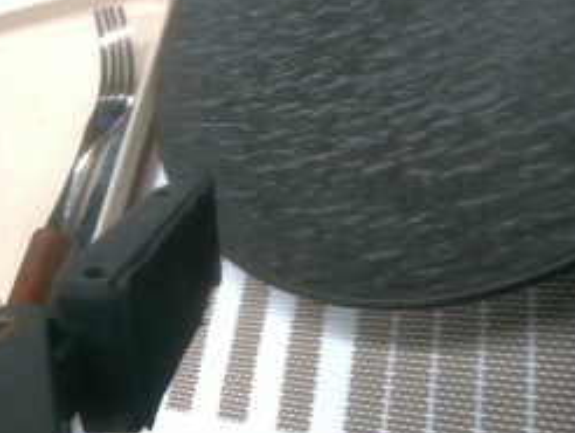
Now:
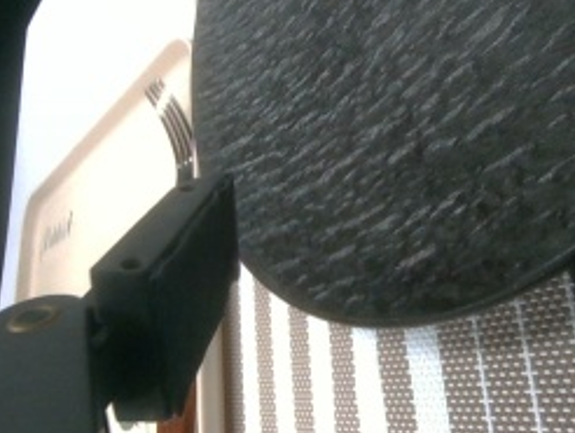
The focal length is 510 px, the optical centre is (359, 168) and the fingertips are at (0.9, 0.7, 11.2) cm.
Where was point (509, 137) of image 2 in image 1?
[481, 185]
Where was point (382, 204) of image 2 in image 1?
[349, 203]
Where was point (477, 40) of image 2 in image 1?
[470, 104]
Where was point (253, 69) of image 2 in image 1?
[239, 42]
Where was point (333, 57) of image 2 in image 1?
[328, 64]
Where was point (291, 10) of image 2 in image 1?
[295, 7]
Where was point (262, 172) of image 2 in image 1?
[225, 138]
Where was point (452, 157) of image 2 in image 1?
[426, 185]
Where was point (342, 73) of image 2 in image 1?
[334, 82]
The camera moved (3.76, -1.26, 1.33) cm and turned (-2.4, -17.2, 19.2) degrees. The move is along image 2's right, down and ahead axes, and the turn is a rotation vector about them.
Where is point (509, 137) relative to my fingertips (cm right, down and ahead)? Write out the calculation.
Same point in image 1: (481, 185)
Lens distortion: small
Without the rotation = (481, 185) rotated by (2.4, 17.2, -19.2) degrees = (653, 90)
Shift in x = 653 − 509 = 144 px
Pixels from centre = 653 − 359 = 294 px
Depth = (focal length × move right − pixels from centre × move ahead) ÷ shift = (510 × 3.76 − 294 × 1.33) ÷ 144 = (1917.6 − 391.02) ÷ 144 = 1526.58 ÷ 144 = 10.6 cm
Right of the camera = (x − centre x) × depth ÷ focal length = (509 − 359) × 10.6 ÷ 510 = 3.1 cm
Down from the camera = (y − centre y) × depth ÷ focal length = (137 − 168) × 10.6 ÷ 510 = -0.6 cm
Offset = (right, down, depth) − fingertips = (3.1, -0.6, 10.6) − (0.9, 0.7, 11.2) = (2.2, -1.3, -0.6) cm
Between the fingers? maybe
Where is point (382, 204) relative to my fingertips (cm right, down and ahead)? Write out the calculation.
Same point in image 1: (349, 203)
Lens distortion: small
Without the rotation = (349, 203) rotated by (2.4, 17.2, -19.2) degrees = (512, 158)
Shift in x = 512 − 382 = 130 px
Pixels from centre = 512 − 359 = 153 px
Depth = (focal length × move right − pixels from centre × move ahead) ÷ shift = (510 × 3.76 − 153 × 1.33) ÷ 130 = (1917.6 − 203.49) ÷ 130 = 1714.11 ÷ 130 = 13.2 cm
Right of the camera = (x − centre x) × depth ÷ focal length = (382 − 359) × 13.2 ÷ 510 = 0.6 cm
Down from the camera = (y − centre y) × depth ÷ focal length = (204 − 168) × 13.2 ÷ 510 = 0.9 cm
Offset = (right, down, depth) − fingertips = (0.6, 0.9, 13.2) − (0.9, 0.7, 11.2) = (-0.3, 0.2, 2.0) cm
Between the fingers? no
